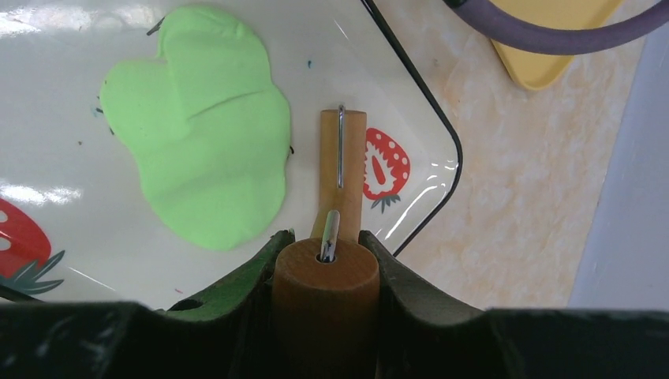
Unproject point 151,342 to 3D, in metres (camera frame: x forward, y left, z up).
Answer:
(0.032, 0.017, -0.014)

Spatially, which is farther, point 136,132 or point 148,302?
point 148,302

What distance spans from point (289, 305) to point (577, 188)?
1.406 feet

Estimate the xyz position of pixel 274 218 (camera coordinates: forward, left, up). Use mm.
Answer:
(246, 43, -19)

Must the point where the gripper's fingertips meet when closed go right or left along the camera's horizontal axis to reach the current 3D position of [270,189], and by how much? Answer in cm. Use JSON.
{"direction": "left", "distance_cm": 4.0}

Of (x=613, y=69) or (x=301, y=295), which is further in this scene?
(x=613, y=69)

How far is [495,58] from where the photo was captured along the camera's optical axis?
0.282 meters

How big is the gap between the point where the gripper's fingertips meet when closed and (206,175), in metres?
0.107

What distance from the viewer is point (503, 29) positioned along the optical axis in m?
0.091

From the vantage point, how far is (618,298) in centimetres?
42.6

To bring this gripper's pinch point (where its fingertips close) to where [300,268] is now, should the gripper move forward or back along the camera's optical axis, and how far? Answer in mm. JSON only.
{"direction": "back", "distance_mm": 51}

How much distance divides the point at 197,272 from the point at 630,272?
1.601 feet

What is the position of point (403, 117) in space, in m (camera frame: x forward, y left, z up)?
(0.262, -0.053, 0.057)

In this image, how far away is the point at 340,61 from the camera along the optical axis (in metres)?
0.228

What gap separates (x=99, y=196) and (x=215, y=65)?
0.102 m

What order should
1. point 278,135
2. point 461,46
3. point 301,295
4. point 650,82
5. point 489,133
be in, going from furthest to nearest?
point 650,82 > point 489,133 > point 461,46 > point 278,135 > point 301,295

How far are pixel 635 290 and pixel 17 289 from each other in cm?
59.2

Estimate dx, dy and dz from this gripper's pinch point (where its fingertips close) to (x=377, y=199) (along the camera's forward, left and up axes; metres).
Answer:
(0.129, -0.039, 0.014)

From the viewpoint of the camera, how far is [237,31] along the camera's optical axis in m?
0.198

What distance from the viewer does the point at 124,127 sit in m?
0.192

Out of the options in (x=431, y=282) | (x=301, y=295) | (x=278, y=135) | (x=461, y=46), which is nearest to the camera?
(x=301, y=295)

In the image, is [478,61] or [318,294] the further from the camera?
[478,61]

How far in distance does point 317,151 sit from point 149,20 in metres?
0.124

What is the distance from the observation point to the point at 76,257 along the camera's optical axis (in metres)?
0.204

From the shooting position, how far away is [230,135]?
21.1 centimetres

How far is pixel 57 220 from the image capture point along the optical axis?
7.64 inches

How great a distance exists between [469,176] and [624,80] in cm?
21.5
